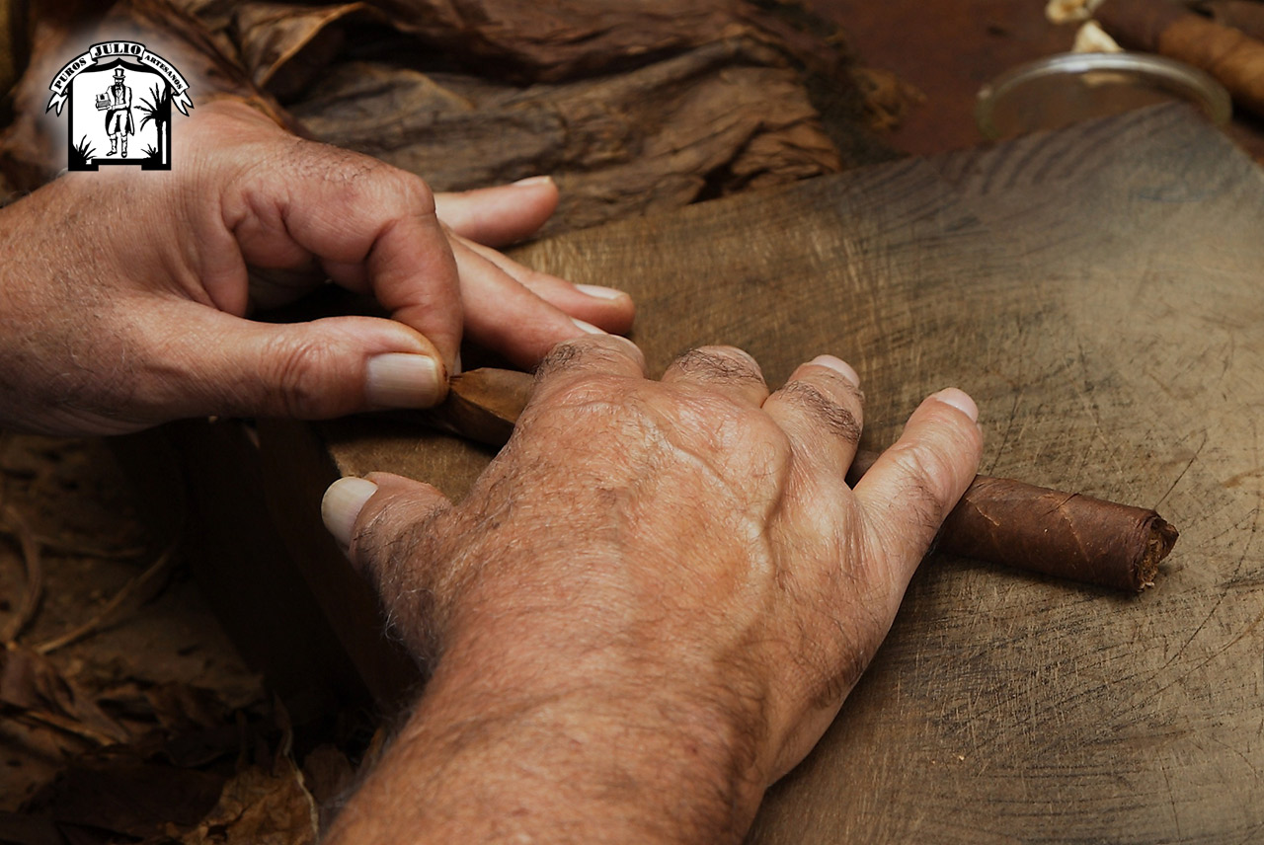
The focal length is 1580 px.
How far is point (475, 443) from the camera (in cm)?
37.9
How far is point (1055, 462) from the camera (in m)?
0.366
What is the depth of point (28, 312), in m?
0.380
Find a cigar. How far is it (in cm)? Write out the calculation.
Location: (962, 534)
Edges: (421, 414), (1164, 555)
Size in the image = sqrt((1164 - 421)^2 + (555 - 414)^2) = 756 px
Physical size: about 16.0 cm
Depth = focal length * physical size / size in the image = 1580 * 16.0 / 756 = 33.4 cm
